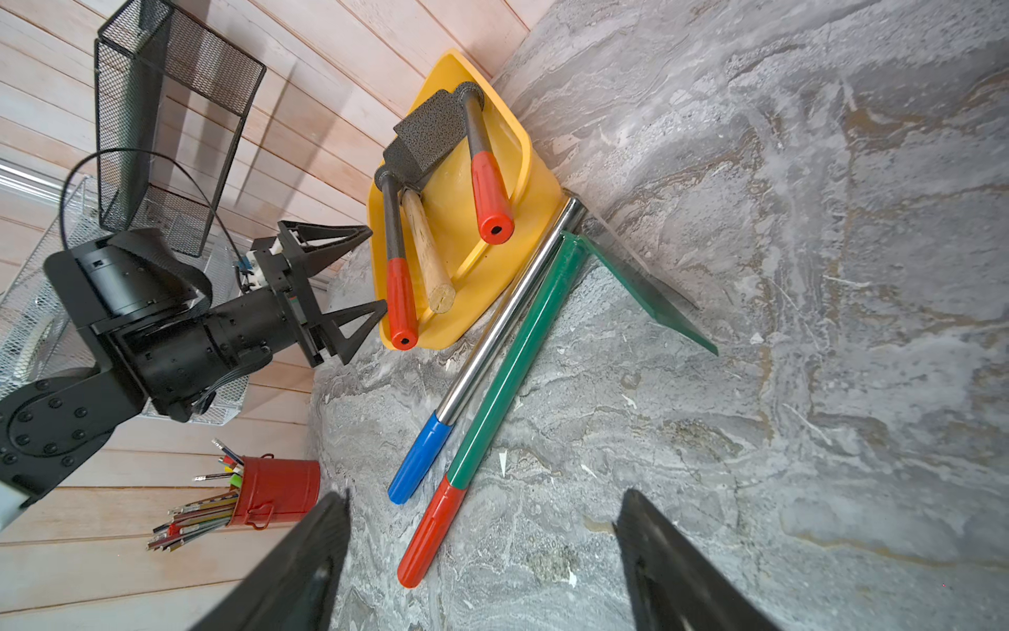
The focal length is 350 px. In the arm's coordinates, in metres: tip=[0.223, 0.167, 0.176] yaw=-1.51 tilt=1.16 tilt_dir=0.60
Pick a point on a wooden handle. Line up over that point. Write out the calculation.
Wooden handle: pixel (439, 287)
Where the gripper would land: (722, 503)
Offset right in the image ≈ -0.139 m
Offset up in the image ≈ 0.146 m
Image right, in the arm's axes = (cos(yaw), sin(yaw)) = (cos(-1.51), sin(-1.51)) = (0.061, -0.998)
Image up, in the arm's axes = (-sin(yaw), cos(yaw)) = (0.998, 0.061)
Move = offset right × image right + offset up × image up = -0.139 × (0.061, -0.998) + 0.146 × (0.998, 0.061) = (0.137, 0.148) m
New position = tip + move = (0.223, 0.167) + (0.137, 0.148) = (0.360, 0.315) m
Distance to move = √(0.137² + 0.148²) = 0.202 m
Lined up to begin with (within 0.02 m)? 0.202 ≥ 0.02, so no
